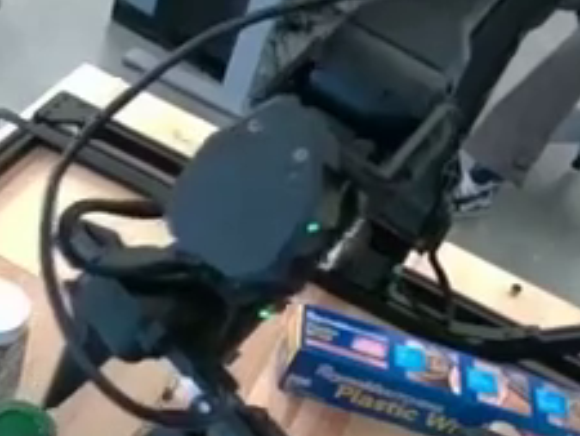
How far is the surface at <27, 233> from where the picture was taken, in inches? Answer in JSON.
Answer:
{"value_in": 30.1}
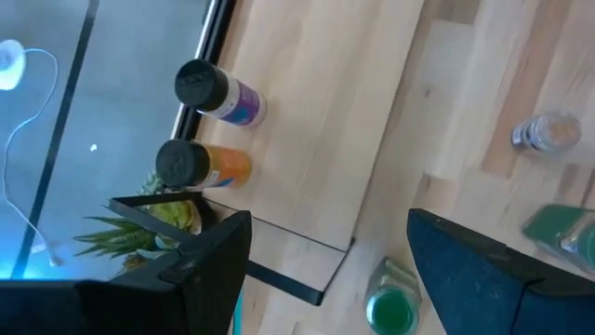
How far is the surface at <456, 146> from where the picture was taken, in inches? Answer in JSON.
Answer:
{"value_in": 13.6}
